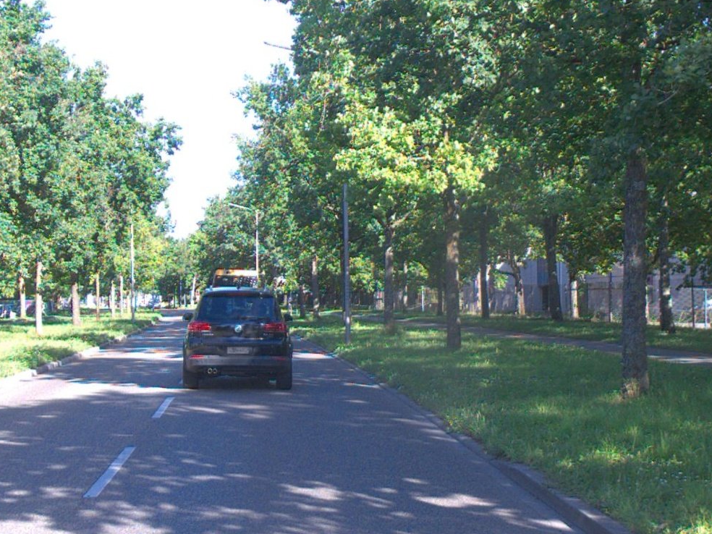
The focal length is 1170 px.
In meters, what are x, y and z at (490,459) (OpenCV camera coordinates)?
(1.31, 1.78, 11.37)

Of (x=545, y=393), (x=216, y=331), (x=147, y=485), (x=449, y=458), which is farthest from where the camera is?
(x=216, y=331)

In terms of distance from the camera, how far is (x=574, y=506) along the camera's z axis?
847cm

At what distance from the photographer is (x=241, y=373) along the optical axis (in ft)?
60.5

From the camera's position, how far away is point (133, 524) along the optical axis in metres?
7.87

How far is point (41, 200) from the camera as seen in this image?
33212 millimetres

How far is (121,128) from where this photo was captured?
182 feet

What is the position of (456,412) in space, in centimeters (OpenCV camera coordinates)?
(124, 172, 1448)

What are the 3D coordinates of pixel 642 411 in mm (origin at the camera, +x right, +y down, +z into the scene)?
(3254, 1564, 13393)

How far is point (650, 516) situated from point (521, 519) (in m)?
1.28

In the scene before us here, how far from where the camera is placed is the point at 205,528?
780 centimetres

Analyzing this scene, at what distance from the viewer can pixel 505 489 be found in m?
9.62

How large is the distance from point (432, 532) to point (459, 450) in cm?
429

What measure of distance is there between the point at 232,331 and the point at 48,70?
61.4 ft

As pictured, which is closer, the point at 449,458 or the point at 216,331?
the point at 449,458

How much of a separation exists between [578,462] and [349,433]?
13.3 feet

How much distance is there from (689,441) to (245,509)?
4513 mm

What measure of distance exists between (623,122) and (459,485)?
6.20 m

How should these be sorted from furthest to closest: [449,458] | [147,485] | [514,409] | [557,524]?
[514,409] > [449,458] > [147,485] > [557,524]

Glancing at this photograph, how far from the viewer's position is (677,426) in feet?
39.6

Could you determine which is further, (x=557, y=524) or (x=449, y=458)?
(x=449, y=458)

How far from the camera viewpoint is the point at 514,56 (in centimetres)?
1586
